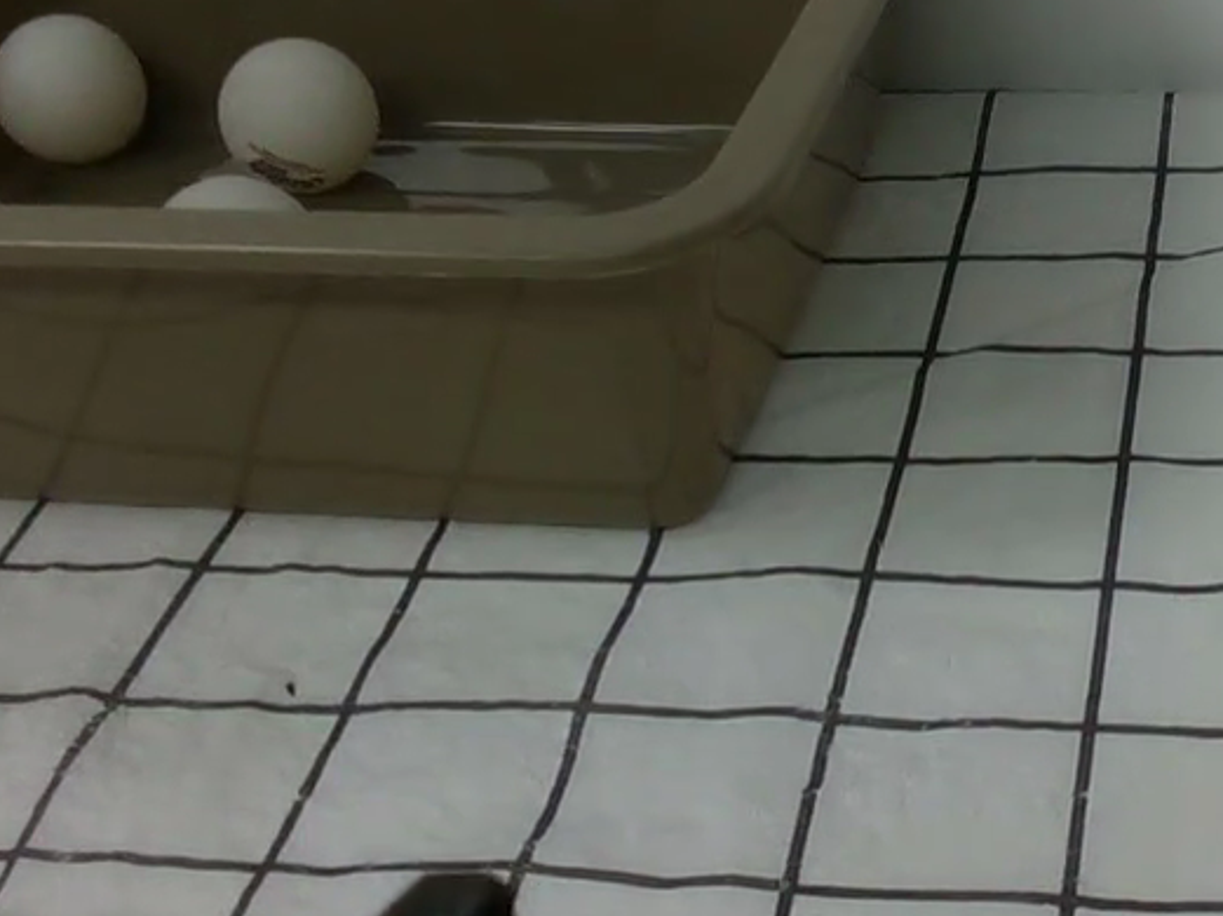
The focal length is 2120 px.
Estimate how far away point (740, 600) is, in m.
0.43
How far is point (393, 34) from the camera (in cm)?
59.2
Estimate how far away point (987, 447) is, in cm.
46.2
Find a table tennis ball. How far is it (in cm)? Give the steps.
Pixel: (69, 83)
Opposite edges: (68, 15), (68, 163)
Size in pixels = 163 - 15 = 148 px
Physical size: about 4.0 cm
Distance from the camera = focal length * physical size / size in pixels = 2120 * 4.0 / 148 = 57.3 cm
